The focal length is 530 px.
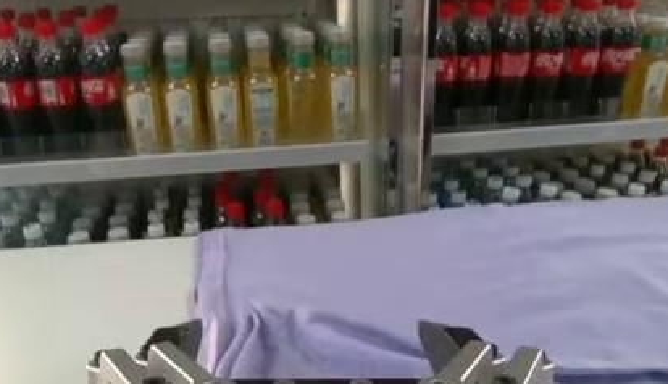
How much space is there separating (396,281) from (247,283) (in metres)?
0.106

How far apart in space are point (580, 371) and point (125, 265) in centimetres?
31.5

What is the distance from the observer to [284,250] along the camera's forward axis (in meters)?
0.423

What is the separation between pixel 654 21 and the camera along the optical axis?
107.8 centimetres

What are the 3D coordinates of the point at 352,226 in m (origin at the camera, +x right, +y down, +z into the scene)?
(0.015, 0.030, 0.467)

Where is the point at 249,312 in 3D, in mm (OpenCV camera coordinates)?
(-56, 78, 342)

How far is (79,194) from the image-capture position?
3.694 feet

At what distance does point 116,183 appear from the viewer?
1.169 meters

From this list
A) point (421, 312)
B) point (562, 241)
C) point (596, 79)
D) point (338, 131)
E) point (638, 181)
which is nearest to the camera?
point (421, 312)

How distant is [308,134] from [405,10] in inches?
11.16

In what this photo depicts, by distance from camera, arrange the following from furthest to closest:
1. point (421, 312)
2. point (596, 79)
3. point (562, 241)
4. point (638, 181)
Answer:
point (638, 181) > point (596, 79) > point (562, 241) > point (421, 312)

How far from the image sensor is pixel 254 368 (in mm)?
295

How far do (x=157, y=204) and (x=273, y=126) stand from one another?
339 millimetres

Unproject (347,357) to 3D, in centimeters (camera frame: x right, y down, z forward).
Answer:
(0.7, 9.5, 30.6)

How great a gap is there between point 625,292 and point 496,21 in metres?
0.774

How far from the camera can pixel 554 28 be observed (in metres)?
1.035

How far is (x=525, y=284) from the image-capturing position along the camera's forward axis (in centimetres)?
38.3

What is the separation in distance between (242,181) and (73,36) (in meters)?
0.439

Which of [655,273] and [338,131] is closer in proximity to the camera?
[655,273]

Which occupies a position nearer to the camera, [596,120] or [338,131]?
[338,131]

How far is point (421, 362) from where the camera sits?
0.999ft

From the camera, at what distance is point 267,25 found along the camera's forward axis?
1089 mm

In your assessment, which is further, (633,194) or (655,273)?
(633,194)
